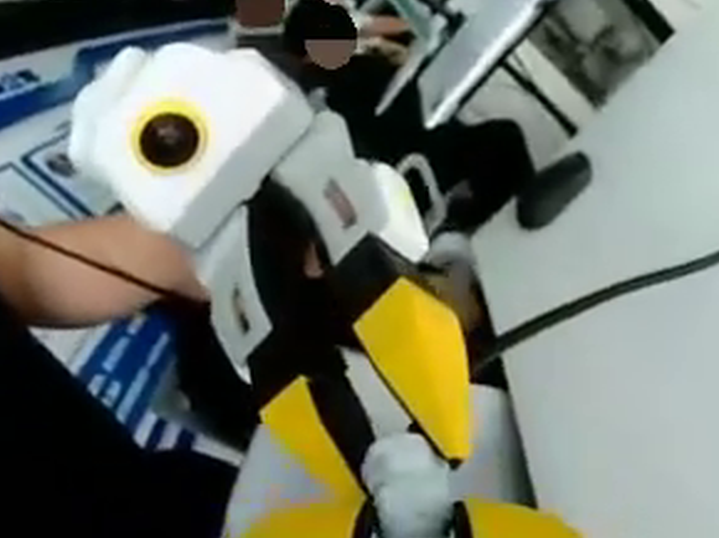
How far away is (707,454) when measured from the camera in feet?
0.716

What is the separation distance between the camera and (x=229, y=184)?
18.9 centimetres

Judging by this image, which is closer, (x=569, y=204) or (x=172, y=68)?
(x=172, y=68)

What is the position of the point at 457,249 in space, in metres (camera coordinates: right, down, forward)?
(0.197, -0.039, 1.045)

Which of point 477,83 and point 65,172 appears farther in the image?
point 65,172

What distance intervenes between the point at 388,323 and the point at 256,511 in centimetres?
22.3

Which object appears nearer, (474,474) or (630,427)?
(630,427)

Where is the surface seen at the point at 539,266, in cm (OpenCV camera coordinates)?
(16.8, -0.2, 47.2)

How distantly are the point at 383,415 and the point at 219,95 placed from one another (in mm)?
277

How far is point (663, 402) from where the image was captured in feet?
0.872

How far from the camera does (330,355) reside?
0.169 metres

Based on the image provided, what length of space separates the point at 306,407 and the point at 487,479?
25.5 cm

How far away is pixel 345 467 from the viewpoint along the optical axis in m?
0.132

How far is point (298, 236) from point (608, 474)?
22.3cm

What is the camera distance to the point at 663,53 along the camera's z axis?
19.69 inches

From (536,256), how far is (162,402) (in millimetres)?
696

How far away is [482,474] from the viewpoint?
35.2 cm

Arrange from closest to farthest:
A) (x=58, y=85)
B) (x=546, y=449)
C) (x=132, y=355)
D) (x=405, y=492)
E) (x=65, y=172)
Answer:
(x=405, y=492) → (x=546, y=449) → (x=132, y=355) → (x=65, y=172) → (x=58, y=85)

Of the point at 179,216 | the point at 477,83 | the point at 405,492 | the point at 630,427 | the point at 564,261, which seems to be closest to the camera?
the point at 405,492

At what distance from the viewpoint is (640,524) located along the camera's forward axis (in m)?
0.226

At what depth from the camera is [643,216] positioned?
383 mm

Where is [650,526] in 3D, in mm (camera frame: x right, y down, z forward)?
(149, 137, 220)

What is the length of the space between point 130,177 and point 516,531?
161 mm
